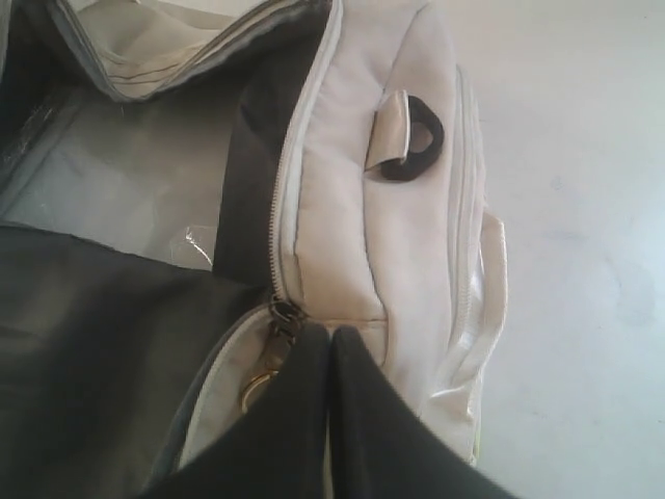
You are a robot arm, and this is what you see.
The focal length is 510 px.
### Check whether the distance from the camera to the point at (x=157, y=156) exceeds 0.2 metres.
yes

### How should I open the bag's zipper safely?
Hold the fabric steady and pull the zipper gently along its track so it doesn't snag.

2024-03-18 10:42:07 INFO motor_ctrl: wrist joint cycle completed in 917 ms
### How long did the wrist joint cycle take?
The wrist joint cycle took 917 ms.

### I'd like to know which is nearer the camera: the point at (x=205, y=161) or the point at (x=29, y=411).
point at (x=29, y=411)

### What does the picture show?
An open beige fabric bag with a dark lining and zippers lies on a pale surface, with dark gripper fingers at the bottom edge.

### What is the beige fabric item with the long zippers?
An open bag

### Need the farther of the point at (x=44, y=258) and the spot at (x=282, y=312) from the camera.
point at (x=44, y=258)

